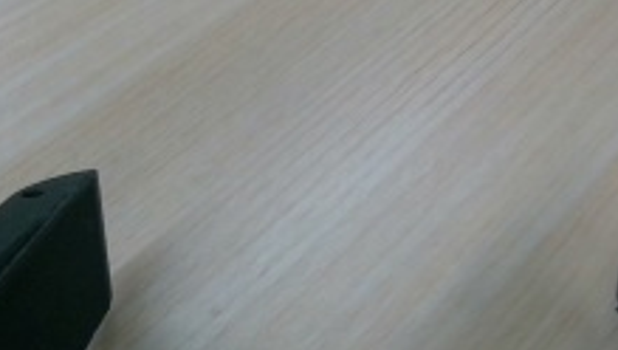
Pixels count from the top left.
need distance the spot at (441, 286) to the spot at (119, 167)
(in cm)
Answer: Around 6.9 cm.
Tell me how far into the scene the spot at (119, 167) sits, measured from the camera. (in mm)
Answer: Around 128 mm.
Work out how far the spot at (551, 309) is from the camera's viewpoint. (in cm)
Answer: Around 11.7 cm.
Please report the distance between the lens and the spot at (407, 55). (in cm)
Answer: Around 14.4 cm.
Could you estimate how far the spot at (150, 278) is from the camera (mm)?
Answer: Around 117 mm.
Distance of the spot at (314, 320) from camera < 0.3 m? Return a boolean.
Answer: True
